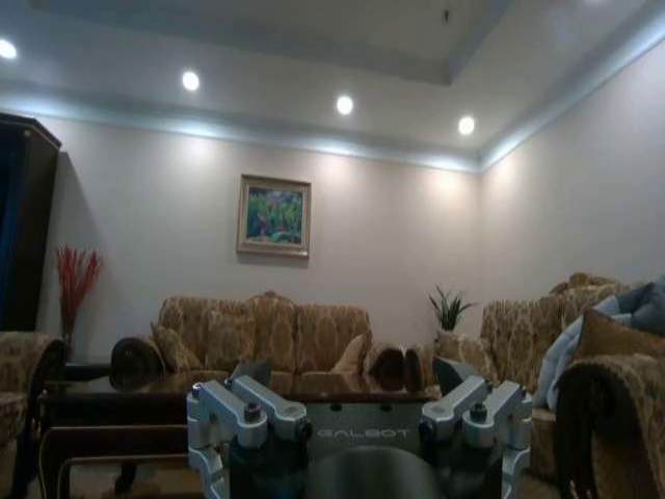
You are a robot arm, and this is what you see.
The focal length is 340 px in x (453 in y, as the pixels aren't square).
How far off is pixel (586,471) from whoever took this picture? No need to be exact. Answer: Around 50 inches.
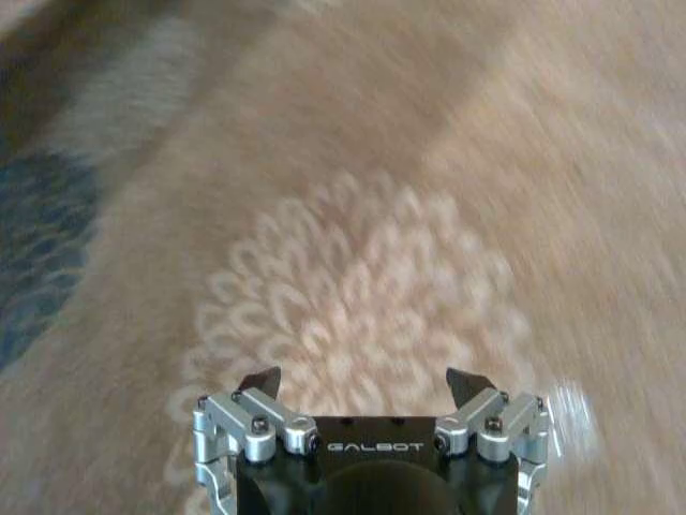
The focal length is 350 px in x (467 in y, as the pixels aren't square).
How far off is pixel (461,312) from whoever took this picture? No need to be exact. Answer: Around 15 inches.
